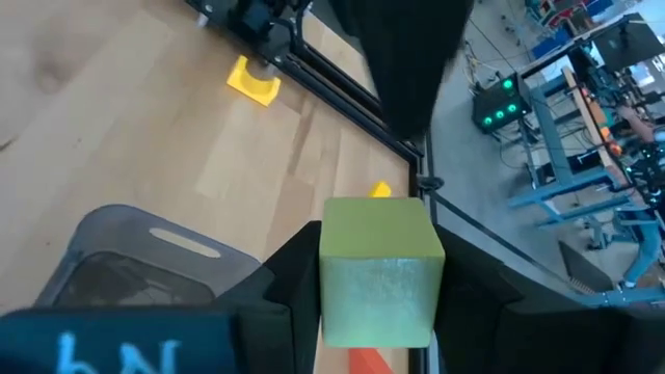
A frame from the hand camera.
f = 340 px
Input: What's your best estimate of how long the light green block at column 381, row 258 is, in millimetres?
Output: Estimated 43 mm.
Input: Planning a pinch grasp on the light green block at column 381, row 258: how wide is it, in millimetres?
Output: Looks like 30 mm.
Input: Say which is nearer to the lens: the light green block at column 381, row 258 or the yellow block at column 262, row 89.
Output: The light green block is nearer the lens.
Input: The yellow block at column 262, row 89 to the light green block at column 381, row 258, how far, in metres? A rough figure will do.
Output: I get 0.42 m.
